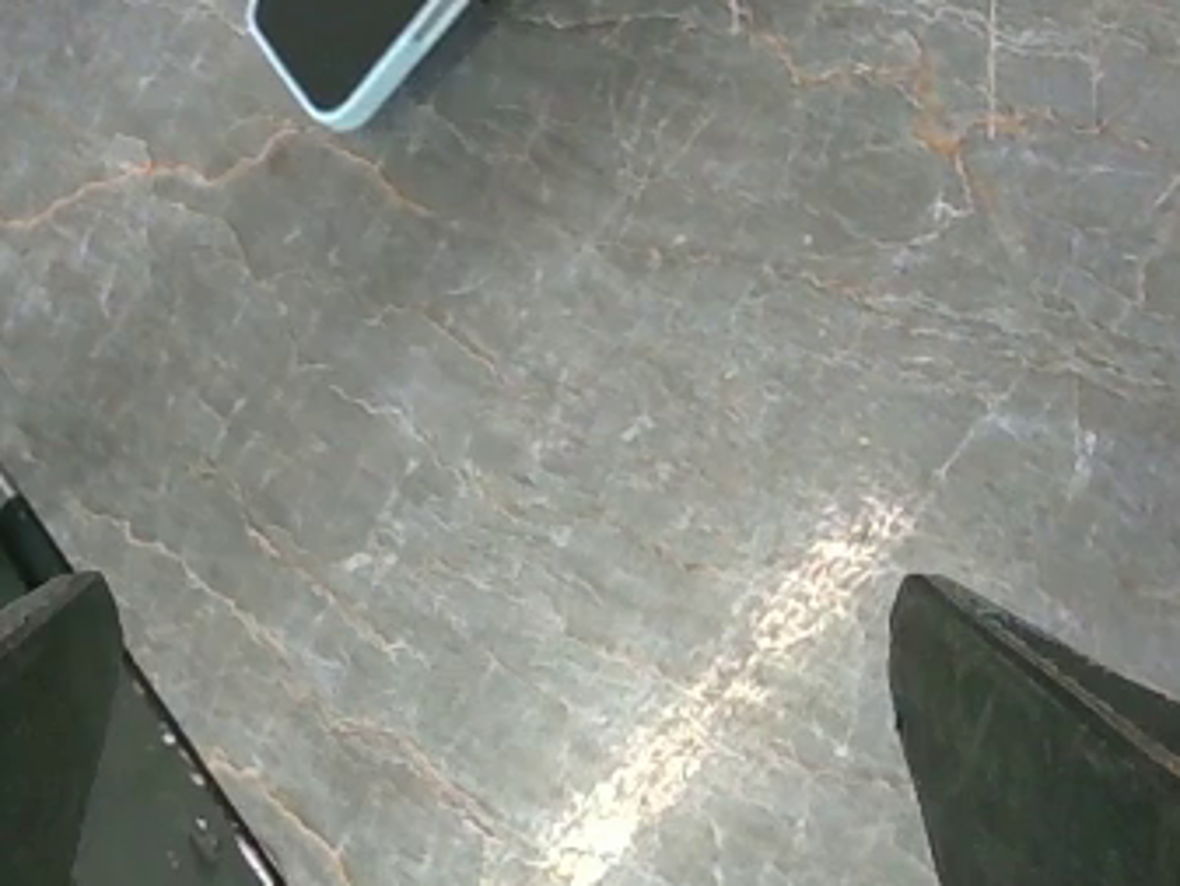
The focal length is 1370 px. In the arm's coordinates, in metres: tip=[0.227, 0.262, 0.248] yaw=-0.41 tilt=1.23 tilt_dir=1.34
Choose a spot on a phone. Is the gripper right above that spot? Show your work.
Phone: at (341, 19)
Spot straight below the gripper: (928, 753)
Error right in the picture: about -0.165 m
Error up in the picture: about 0.248 m
Picture right, in the arm's axes = (cos(yaw), sin(yaw)) = (cos(-0.41), sin(-0.41)) = (0.917, -0.399)
Picture up, in the arm's axes = (-sin(yaw), cos(yaw)) = (0.399, 0.917)
Move = error right * picture right + error up * picture up = -0.165 * (0.917, -0.399) + 0.248 * (0.399, 0.917) = (-0.052, 0.293) m
New position = tip + move = (0.227, 0.262) + (-0.052, 0.293) = (0.175, 0.555) m
Distance to move = sqrt((-0.052)^2 + 0.293^2) = 0.298 m
Lined up (within 0.02 m)? 0.298 >= 0.02, so no
